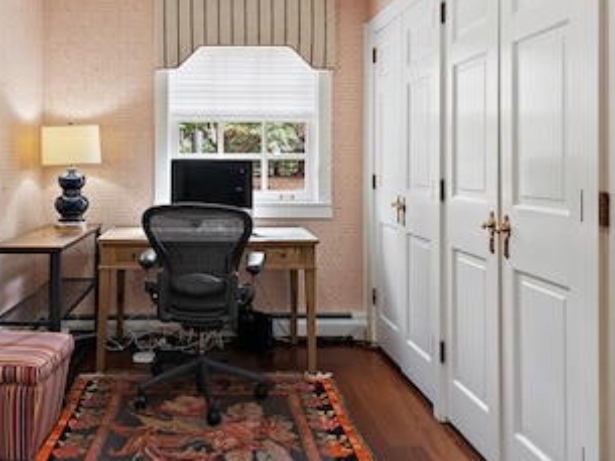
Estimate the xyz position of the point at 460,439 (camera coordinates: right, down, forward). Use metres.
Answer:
(0.64, 0.90, 2.81)

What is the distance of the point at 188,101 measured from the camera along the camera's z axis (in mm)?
3946

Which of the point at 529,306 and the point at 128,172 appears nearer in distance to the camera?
the point at 529,306

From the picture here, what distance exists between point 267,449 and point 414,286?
1.23m

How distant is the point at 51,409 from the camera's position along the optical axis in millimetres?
2546

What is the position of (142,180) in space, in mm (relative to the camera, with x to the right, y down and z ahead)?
(-1176, -359, 3928)

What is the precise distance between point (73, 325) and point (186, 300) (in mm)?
1372

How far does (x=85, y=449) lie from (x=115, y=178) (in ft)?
6.45

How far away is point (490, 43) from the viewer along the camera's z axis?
2.35 meters

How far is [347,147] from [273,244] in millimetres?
1080

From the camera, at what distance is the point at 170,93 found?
3.92m

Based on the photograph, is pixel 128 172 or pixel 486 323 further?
pixel 128 172

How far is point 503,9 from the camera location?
2245mm

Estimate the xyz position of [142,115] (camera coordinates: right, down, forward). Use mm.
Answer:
(-1174, -812, 3872)

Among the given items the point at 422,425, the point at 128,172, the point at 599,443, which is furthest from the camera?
the point at 128,172

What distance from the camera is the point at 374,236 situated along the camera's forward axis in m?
4.02

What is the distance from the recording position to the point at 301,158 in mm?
4155

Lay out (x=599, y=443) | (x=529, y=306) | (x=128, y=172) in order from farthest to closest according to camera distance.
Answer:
(x=128, y=172) → (x=529, y=306) → (x=599, y=443)

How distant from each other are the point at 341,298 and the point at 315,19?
6.46 feet

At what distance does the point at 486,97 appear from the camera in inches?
95.2

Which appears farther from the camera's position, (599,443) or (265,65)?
(265,65)

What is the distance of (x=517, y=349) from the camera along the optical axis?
2.35 m

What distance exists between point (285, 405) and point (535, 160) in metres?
1.72
